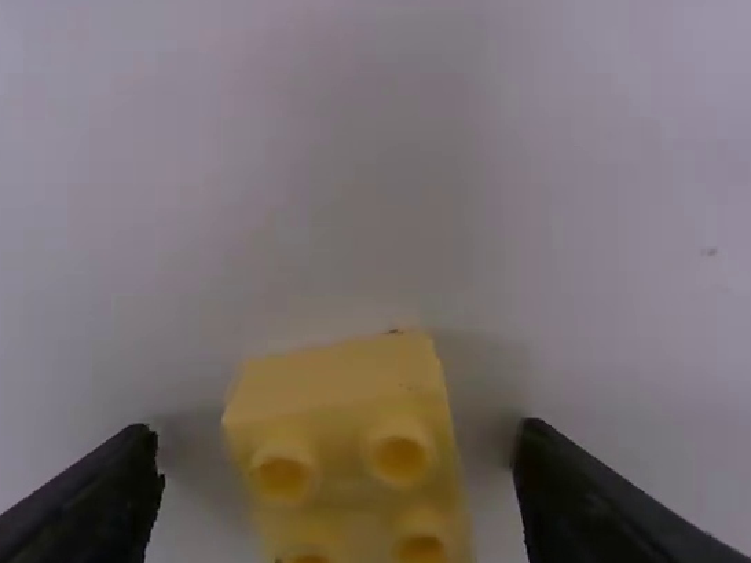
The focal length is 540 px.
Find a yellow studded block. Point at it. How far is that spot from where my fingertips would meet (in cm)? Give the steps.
Where the fingertips would meet: pixel (337, 453), depth ~ 9.5 cm
Yellow studded block: pixel (366, 449), depth ~ 7.4 cm
Ahead = object depth - fingertip depth = 7.4 - 9.5 = -2.1 cm
Right of the fingertips ~ 0.4 cm
Down from the fingertips ~ -0.8 cm
Distance = sqrt(ahead**2 + right**2 + down**2) = sqrt((-2.1)**2 + 0.4**2 + (-0.8)**2) = 2.3 cm
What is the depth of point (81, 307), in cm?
9.1
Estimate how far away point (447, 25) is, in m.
0.077
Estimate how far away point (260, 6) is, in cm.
7.7
